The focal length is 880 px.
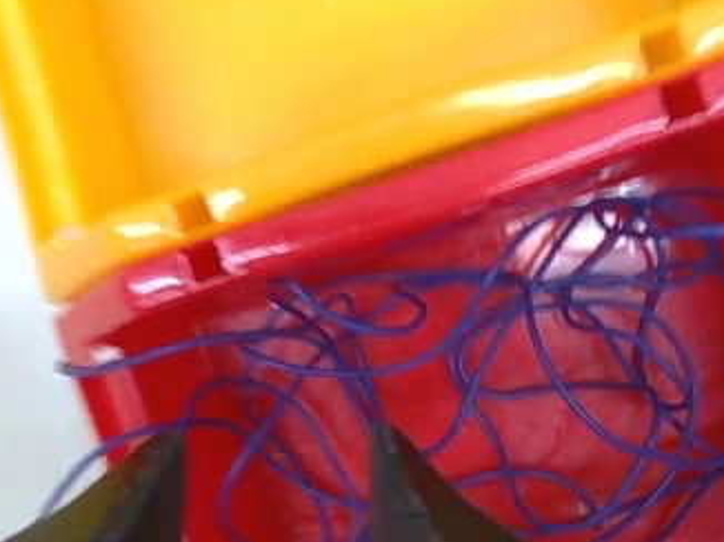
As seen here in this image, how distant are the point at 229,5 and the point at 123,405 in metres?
0.111

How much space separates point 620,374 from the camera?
0.226 m

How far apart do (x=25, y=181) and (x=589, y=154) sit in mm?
129

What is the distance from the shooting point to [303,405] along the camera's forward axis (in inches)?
9.19

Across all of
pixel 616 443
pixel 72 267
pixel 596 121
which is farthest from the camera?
pixel 616 443

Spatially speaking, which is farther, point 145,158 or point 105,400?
point 145,158

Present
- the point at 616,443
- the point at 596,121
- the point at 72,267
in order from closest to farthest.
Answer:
the point at 596,121 → the point at 72,267 → the point at 616,443

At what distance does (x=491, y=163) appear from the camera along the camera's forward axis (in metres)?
0.160

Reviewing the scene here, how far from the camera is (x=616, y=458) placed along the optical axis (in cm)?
22.7

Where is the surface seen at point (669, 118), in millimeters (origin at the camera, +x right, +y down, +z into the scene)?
(53, -26, 156)

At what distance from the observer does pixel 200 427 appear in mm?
218

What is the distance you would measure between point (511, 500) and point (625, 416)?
3.6 centimetres

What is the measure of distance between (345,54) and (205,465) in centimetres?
11.3

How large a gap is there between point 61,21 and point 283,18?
0.058m

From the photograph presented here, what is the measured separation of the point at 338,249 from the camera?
0.165 meters

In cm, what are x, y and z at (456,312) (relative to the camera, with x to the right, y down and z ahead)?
(2.4, 1.1, 23.2)

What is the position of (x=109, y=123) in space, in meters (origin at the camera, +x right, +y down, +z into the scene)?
(-0.067, -0.039, 0.232)

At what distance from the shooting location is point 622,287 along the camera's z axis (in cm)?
22.8

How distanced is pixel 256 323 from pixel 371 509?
9.8 centimetres

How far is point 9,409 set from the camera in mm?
251

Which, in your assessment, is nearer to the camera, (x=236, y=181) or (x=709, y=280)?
(x=236, y=181)

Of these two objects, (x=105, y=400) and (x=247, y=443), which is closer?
(x=105, y=400)

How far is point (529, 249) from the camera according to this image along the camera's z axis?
9.05 inches
